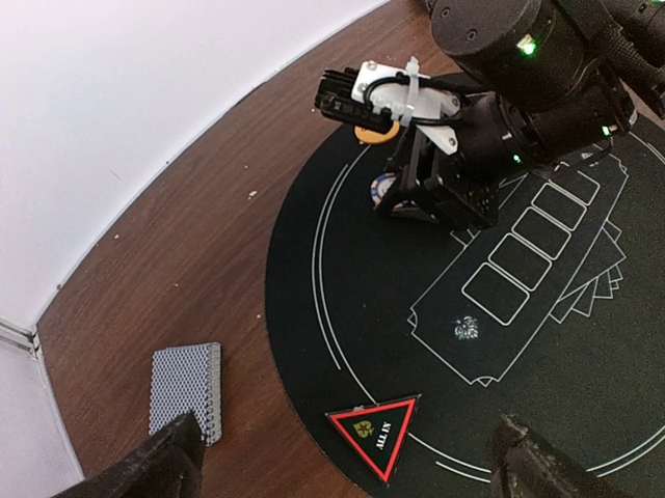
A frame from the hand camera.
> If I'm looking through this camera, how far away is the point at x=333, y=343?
26.5 centimeters.
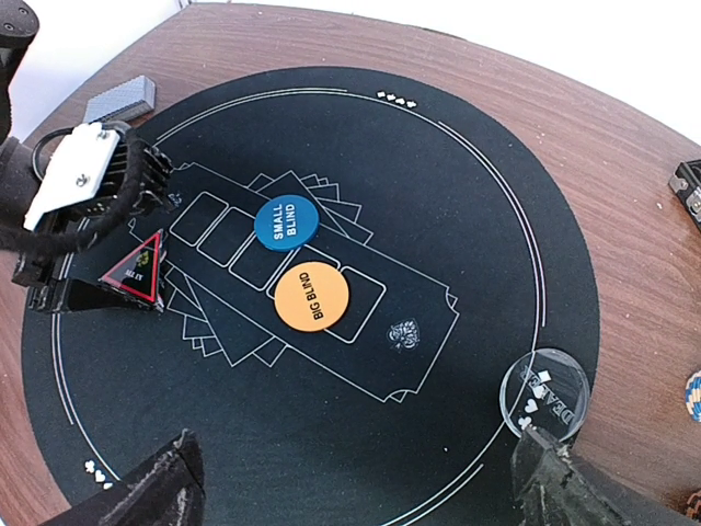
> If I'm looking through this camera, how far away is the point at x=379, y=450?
19.4 centimeters.
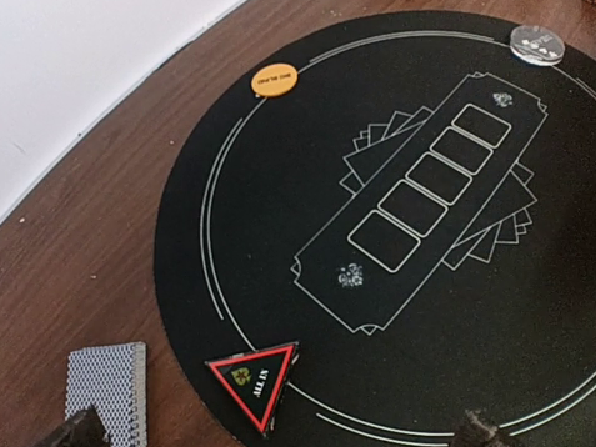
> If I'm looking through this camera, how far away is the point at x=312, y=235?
32.2 centimeters.
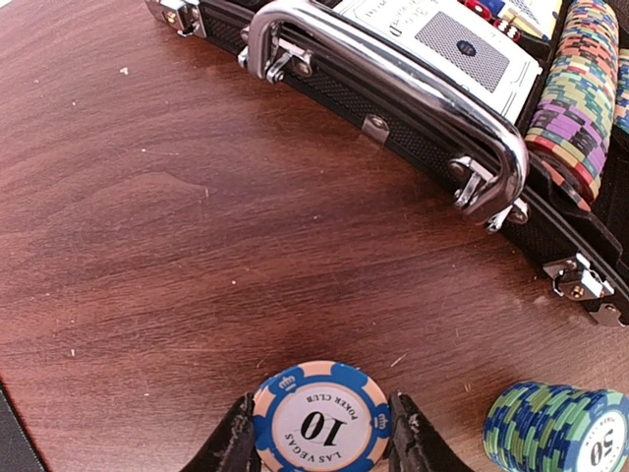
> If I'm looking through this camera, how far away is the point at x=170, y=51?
14.1 centimeters.
